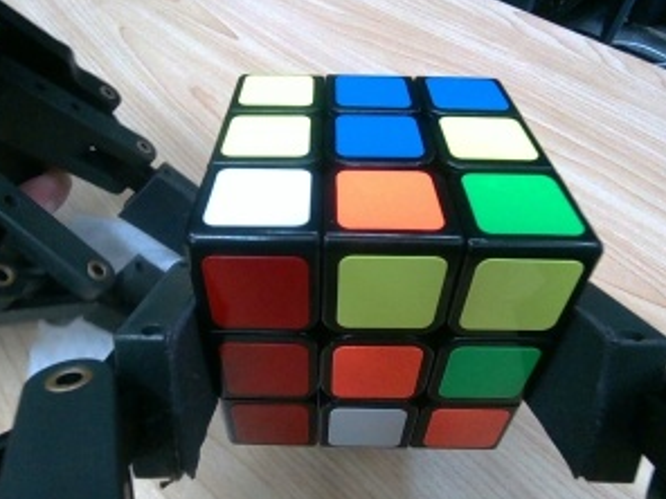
Input: How much jaw opening does the scrambled puzzle cube seen at column 381, row 266 require?
Output: 5.0 centimetres.
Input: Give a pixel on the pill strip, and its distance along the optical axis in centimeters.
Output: Not visible.
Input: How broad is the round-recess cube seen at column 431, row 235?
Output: Not in view.
